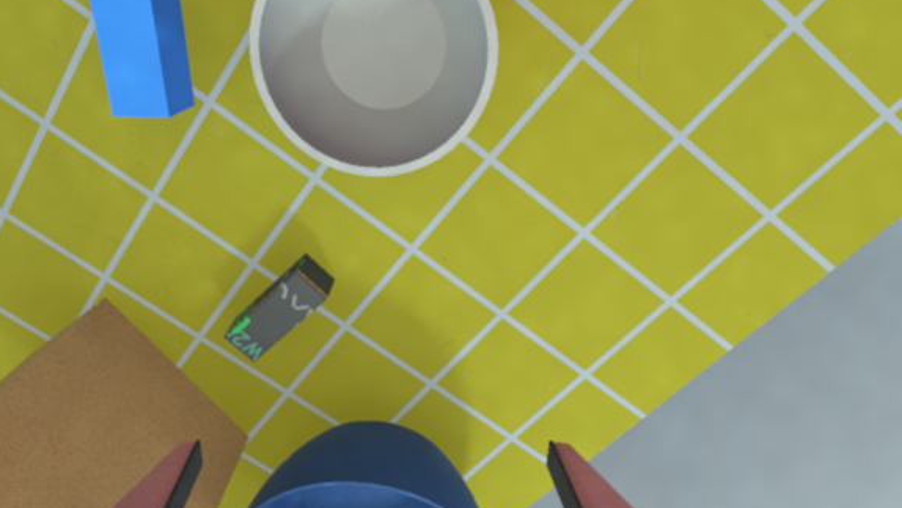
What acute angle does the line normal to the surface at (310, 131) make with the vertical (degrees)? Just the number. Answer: 82
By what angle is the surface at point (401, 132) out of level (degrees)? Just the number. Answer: 60
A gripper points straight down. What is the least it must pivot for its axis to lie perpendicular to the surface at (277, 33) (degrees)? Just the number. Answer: 76
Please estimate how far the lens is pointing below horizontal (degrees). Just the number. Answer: 65
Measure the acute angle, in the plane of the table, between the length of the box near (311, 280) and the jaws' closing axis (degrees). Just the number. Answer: 46
